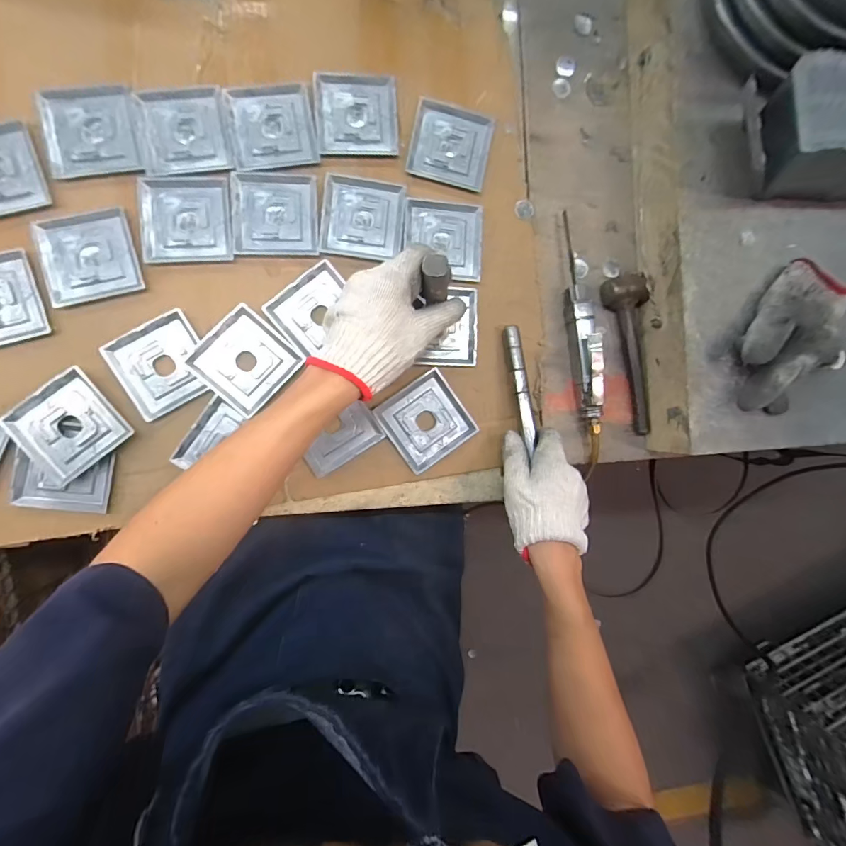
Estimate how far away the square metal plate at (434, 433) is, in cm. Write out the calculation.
Endpoints: (392, 444), (457, 397)
Real span: about 9.3 cm
Apparent span = sqrt((457 - 392)^2 + (444 - 397)^2) = 80 px
Focal length: about 400 px
Depth = focal length * real span / apparent span = 400 * 9.3 / 80 = 46.5 cm
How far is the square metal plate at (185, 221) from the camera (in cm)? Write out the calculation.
Endpoints: (139, 220), (230, 221)
Real span: about 9.9 cm
Apparent span = sqrt((230 - 139)^2 + (221 - 220)^2) = 91 px
Depth = focal length * real span / apparent span = 400 * 9.9 / 91 = 43.5 cm
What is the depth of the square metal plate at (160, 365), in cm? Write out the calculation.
Endpoints: (120, 385), (199, 340)
Real span: about 9.8 cm
Apparent span = sqrt((199 - 120)^2 + (385 - 340)^2) = 91 px
Depth = focal length * real span / apparent span = 400 * 9.8 / 91 = 43.1 cm
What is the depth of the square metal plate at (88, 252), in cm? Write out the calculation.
Endpoints: (40, 268), (134, 247)
Real span: about 10.2 cm
Apparent span = sqrt((134 - 40)^2 + (268 - 247)^2) = 96 px
Depth = focal length * real span / apparent span = 400 * 10.2 / 96 = 42.5 cm
